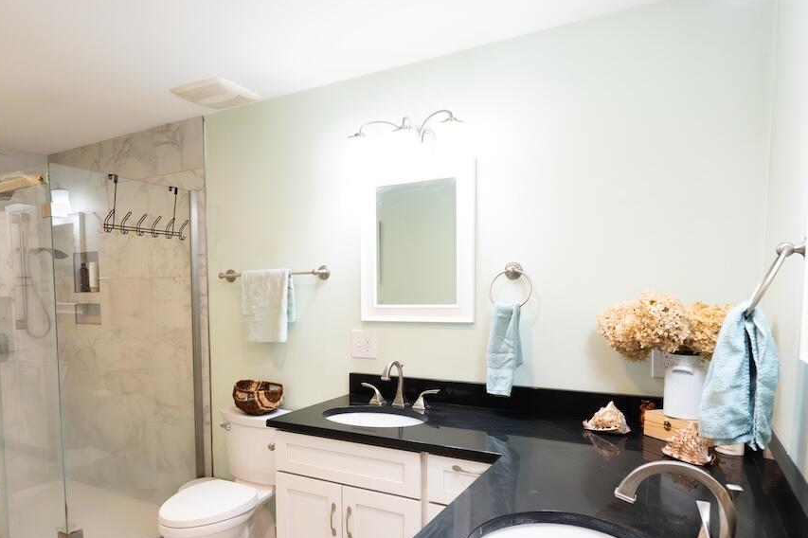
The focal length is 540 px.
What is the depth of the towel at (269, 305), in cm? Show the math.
Edges: (267, 269), (267, 342)
True span ~ 38.1 cm
Span in pixels = 342 - 269 = 73 px
Depth = focal length * true span / span in pixels = 540 * 38.1 / 73 = 281.8 cm
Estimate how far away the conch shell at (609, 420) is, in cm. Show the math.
Edges: (582, 426), (628, 426)
True span ~ 16.4 cm
Span in pixels = 628 - 582 = 46 px
Depth = focal length * true span / span in pixels = 540 * 16.4 / 46 = 192.5 cm
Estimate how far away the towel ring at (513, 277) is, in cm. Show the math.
Edges: (517, 262), (517, 306)
True span ~ 17.6 cm
Span in pixels = 306 - 262 = 44 px
Depth = focal length * true span / span in pixels = 540 * 17.6 / 44 = 216.0 cm
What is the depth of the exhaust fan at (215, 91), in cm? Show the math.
Edges: (173, 94), (257, 94)
True span ~ 41.5 cm
Span in pixels = 257 - 173 = 84 px
Depth = focal length * true span / span in pixels = 540 * 41.5 / 84 = 266.8 cm
